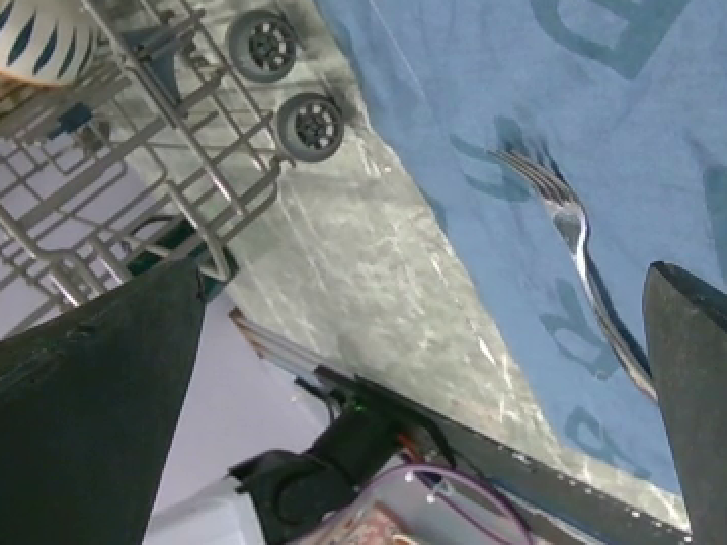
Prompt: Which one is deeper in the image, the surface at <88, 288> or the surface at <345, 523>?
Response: the surface at <345, 523>

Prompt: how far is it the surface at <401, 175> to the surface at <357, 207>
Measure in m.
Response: roughly 0.080 metres

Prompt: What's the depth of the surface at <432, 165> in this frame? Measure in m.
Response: roughly 0.371 metres

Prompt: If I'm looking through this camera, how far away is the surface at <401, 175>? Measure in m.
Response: roughly 0.410 metres

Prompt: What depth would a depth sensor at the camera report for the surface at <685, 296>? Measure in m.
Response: roughly 0.120 metres

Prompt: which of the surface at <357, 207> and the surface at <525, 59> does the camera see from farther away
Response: the surface at <357, 207>

